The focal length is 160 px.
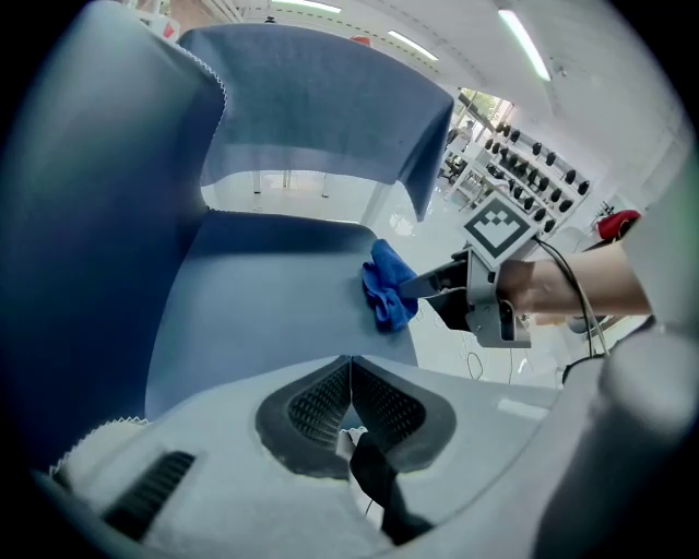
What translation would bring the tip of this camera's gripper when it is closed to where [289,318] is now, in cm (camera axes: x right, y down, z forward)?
(-9.4, 0.7, 11.6)

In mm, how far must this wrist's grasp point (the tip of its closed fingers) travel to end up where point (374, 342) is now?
153

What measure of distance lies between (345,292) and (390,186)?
42.7 cm

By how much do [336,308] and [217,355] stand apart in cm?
18.2

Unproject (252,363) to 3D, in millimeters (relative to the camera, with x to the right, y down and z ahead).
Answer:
(-124, 111, 179)

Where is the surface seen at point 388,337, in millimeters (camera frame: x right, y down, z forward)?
(64, 103, 262)

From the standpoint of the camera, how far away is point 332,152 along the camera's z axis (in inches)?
14.38

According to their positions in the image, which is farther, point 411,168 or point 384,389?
point 411,168

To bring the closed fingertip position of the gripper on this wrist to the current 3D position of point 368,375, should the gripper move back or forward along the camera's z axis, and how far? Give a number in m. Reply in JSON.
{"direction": "back", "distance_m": 0.023}

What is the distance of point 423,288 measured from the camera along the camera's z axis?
0.667ft

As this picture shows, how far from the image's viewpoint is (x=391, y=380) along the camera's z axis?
0.242 ft

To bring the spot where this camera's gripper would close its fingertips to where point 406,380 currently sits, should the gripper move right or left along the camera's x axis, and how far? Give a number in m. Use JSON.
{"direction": "right", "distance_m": 0.020}

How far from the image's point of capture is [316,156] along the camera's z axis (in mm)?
365

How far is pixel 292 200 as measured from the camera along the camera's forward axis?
108.0cm

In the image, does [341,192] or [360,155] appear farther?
[341,192]

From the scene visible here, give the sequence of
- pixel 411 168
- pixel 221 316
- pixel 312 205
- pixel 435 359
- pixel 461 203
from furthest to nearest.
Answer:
pixel 461 203 → pixel 312 205 → pixel 435 359 → pixel 411 168 → pixel 221 316

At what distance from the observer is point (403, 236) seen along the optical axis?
1.293 metres

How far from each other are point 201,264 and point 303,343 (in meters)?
0.202

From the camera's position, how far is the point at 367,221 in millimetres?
618

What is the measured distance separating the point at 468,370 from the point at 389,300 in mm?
902

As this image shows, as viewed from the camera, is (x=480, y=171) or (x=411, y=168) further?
(x=480, y=171)

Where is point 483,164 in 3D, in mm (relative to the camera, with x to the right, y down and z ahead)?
(2271, -1913, 2028)

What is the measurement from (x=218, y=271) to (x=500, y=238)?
0.362m

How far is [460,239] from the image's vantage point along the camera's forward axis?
5.619ft

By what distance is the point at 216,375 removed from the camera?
0.502ft

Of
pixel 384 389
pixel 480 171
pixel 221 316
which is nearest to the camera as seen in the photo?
pixel 384 389

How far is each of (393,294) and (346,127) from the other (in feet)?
1.285
